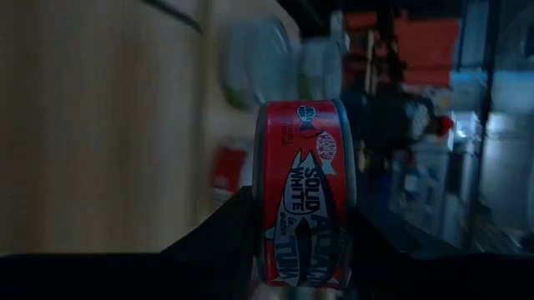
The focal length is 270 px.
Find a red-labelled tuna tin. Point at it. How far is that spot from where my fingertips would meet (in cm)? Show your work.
Where the fingertips would meet: pixel (295, 197), depth ≈ 10.9 cm
Red-labelled tuna tin: pixel (304, 176), depth ≈ 8.9 cm
Ahead = object depth - fingertip depth = 8.9 - 10.9 = -2.0 cm
Right of the fingertips ≈ 0.1 cm
Down from the fingertips ≈ -1.0 cm
Straight-line distance = √(ahead² + right² + down²) = √((-2.0)² + 0.1² + (-1.0)²) = 2.2 cm
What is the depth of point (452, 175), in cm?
372.7
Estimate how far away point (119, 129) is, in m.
0.31
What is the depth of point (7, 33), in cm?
21.6
